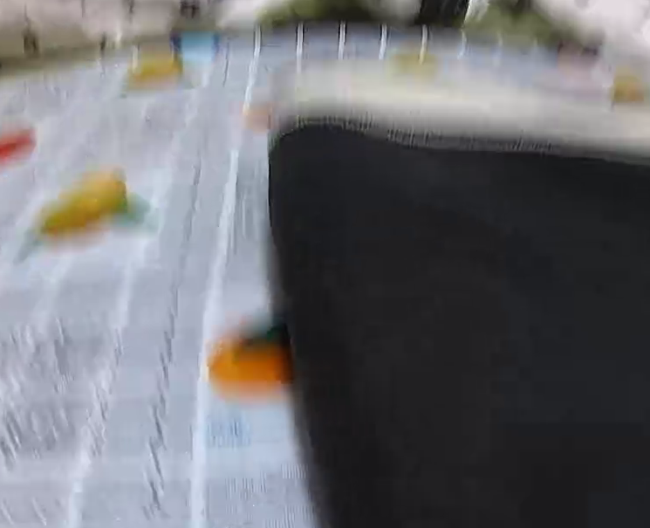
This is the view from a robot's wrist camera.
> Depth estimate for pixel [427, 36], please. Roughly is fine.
Depth: 22 inches.
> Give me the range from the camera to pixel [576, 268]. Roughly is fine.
That's 8 inches.
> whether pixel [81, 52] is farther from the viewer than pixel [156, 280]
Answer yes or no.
Yes
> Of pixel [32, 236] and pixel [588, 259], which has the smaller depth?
Pixel [588, 259], I think.
